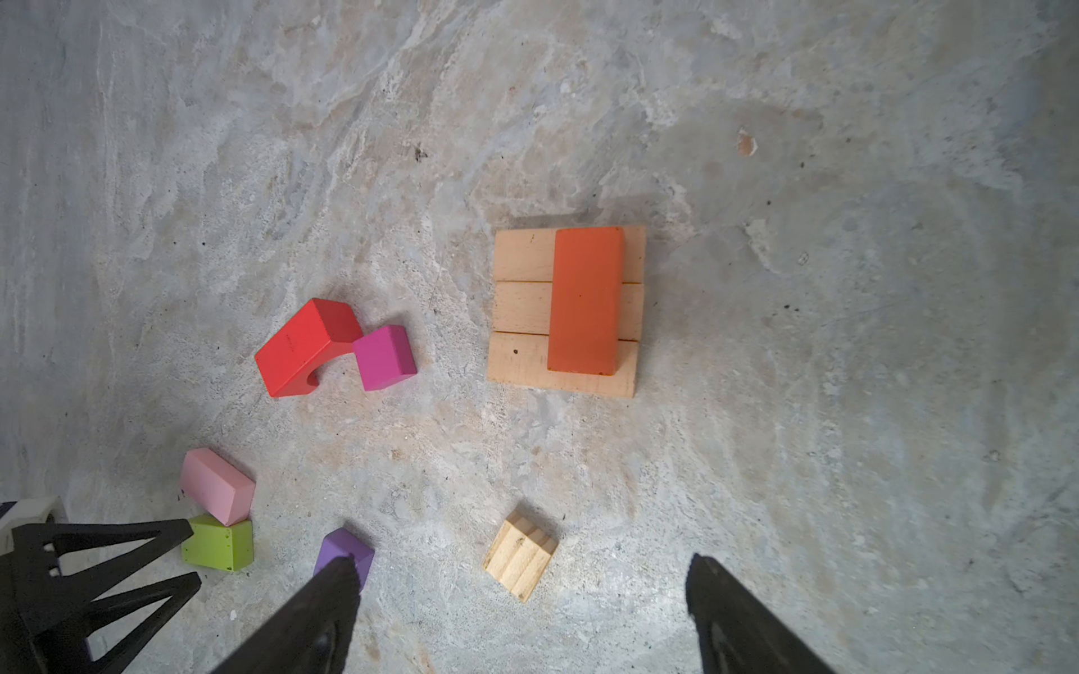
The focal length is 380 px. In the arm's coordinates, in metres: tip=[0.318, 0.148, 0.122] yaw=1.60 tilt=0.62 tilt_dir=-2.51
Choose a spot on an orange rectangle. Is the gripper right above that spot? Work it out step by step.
Orange rectangle: pixel (583, 301)
Spot straight below the gripper: (596, 474)
Error right in the picture ≈ 0.001 m
Error up in the picture ≈ 0.078 m
Picture right, in the arm's axes = (cos(yaw), sin(yaw)) = (cos(1.60), sin(1.60)) = (-0.029, 1.000)
Picture up, in the arm's axes = (-sin(yaw), cos(yaw)) = (-1.000, -0.029)
Move = error right × picture right + error up × picture up = 0.001 × (-0.029, 1.000) + 0.078 × (-1.000, -0.029) = (-0.078, -0.001) m
New position = tip + move = (0.318, 0.148) + (-0.078, -0.001) = (0.240, 0.147) m
Length of the move = √((-0.078)² + (-0.001)²) = 0.078 m
Lined up (within 0.02 m)? 0.078 ≥ 0.02, so no
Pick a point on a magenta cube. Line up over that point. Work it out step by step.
Magenta cube: pixel (384, 355)
Spot straight below the gripper: (596, 474)
Error right in the picture ≈ -0.120 m
Error up in the picture ≈ 0.059 m
Picture right, in the arm's axes = (cos(yaw), sin(yaw)) = (cos(1.60), sin(1.60)) = (-0.029, 1.000)
Picture up, in the arm's axes = (-sin(yaw), cos(yaw)) = (-1.000, -0.029)
Move = error right × picture right + error up × picture up = -0.120 × (-0.029, 1.000) + 0.059 × (-1.000, -0.029) = (-0.056, -0.122) m
New position = tip + move = (0.318, 0.148) + (-0.056, -0.122) = (0.262, 0.026) m
Length of the move = √((-0.056)² + (-0.122)²) = 0.134 m
Lined up before the move (within 0.02 m)? 0.134 ≥ 0.02, so no
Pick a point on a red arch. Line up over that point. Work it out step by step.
Red arch: pixel (298, 344)
Spot straight below the gripper: (596, 474)
Error right in the picture ≈ -0.170 m
Error up in the picture ≈ 0.066 m
Picture right, in the arm's axes = (cos(yaw), sin(yaw)) = (cos(1.60), sin(1.60)) = (-0.029, 1.000)
Picture up, in the arm's axes = (-sin(yaw), cos(yaw)) = (-1.000, -0.029)
Move = error right × picture right + error up × picture up = -0.170 × (-0.029, 1.000) + 0.066 × (-1.000, -0.029) = (-0.061, -0.172) m
New position = tip + move = (0.318, 0.148) + (-0.061, -0.172) = (0.257, -0.024) m
Length of the move = √((-0.061)² + (-0.172)²) = 0.182 m
Lined up before the move (within 0.02 m)? 0.182 ≥ 0.02, so no
